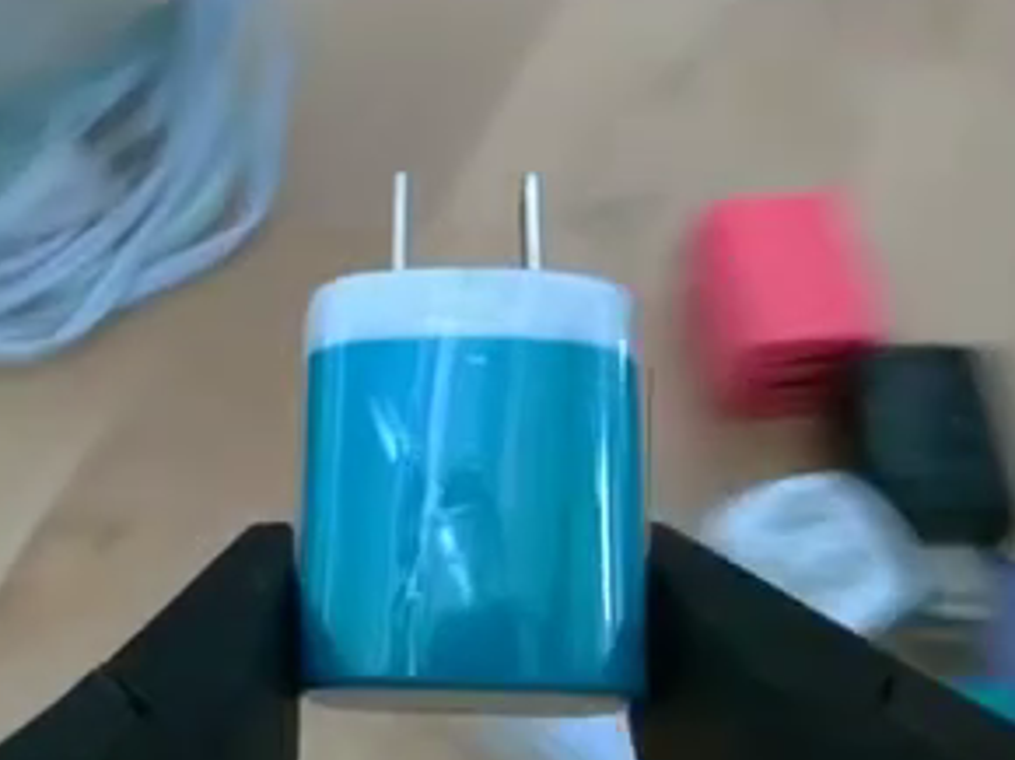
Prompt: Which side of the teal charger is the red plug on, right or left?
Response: Right

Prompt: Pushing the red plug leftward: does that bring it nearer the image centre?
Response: Yes

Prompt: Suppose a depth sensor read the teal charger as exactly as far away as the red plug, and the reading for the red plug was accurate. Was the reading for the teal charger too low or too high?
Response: Too high

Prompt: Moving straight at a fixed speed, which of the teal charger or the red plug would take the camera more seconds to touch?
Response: The red plug

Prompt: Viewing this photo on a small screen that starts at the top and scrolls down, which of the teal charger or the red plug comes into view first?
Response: The red plug

